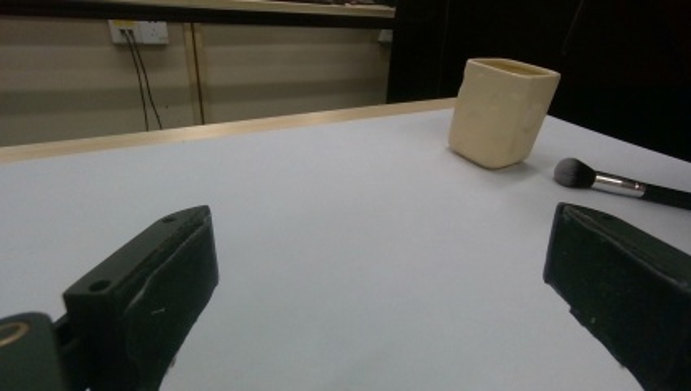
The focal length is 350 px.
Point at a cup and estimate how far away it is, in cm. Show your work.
Position in the image: (502, 111)
Endpoints: (457, 102), (540, 125)
Apparent size = sqrt((540 - 457)**2 + (125 - 102)**2) = 86 px
True size ~ 9.5 cm
Depth = focal length * true size / apparent size = 350 * 9.5 / 86 = 38.7 cm
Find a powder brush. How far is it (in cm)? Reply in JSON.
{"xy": [624, 186], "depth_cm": 37.5}
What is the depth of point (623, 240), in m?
0.073
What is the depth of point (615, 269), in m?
0.073
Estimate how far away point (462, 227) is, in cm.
30.3
